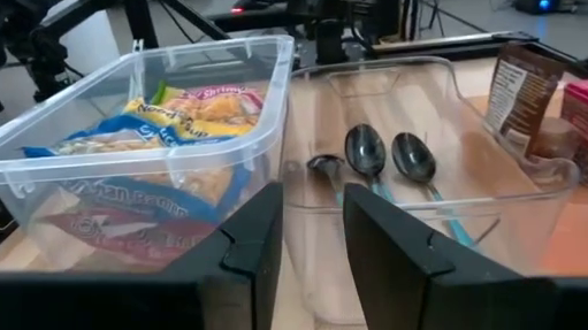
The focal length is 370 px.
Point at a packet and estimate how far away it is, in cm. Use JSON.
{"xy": [527, 74], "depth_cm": 31.8}
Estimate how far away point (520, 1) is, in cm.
400.1
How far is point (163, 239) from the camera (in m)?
0.23
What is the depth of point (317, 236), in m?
0.33
